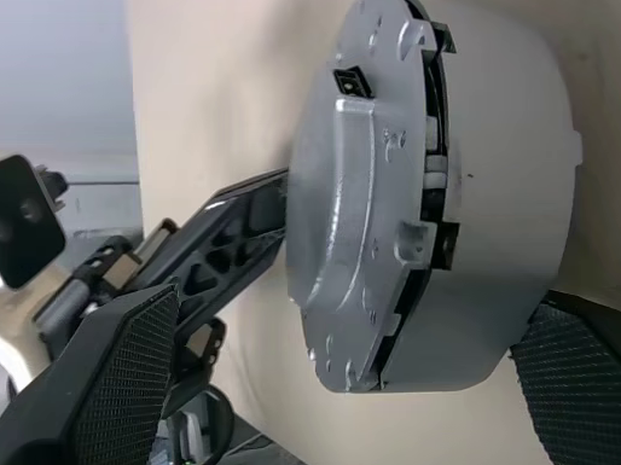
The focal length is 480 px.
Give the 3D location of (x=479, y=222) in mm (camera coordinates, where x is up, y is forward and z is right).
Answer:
(1, 73, 25)

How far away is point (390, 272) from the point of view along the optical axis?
78mm

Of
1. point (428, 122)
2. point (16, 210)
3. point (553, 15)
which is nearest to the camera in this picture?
point (428, 122)

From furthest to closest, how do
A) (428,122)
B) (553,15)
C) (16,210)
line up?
(16,210), (553,15), (428,122)

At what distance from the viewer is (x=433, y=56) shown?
7.5 cm

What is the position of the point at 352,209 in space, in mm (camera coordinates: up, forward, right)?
(4, 84, 7)

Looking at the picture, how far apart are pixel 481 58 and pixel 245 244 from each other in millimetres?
99

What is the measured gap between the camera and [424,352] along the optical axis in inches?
3.36

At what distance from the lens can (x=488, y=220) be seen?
0.073 metres

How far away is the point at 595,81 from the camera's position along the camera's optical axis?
9.7 cm

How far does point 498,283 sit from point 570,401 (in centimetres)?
2.1

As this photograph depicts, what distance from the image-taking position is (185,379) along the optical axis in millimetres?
175

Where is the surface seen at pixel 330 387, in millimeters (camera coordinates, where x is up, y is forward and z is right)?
(-33, 101, 4)

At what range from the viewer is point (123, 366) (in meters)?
0.069

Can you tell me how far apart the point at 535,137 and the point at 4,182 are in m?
0.155

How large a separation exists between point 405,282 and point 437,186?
0.016 m

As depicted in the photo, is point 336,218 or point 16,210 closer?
point 336,218

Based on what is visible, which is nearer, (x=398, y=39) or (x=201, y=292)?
(x=398, y=39)

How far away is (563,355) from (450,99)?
0.044 m

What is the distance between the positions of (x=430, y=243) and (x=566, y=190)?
0.024 meters

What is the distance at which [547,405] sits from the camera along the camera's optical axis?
0.080m

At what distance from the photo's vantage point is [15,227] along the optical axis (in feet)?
0.493

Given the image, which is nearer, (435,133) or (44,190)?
(435,133)
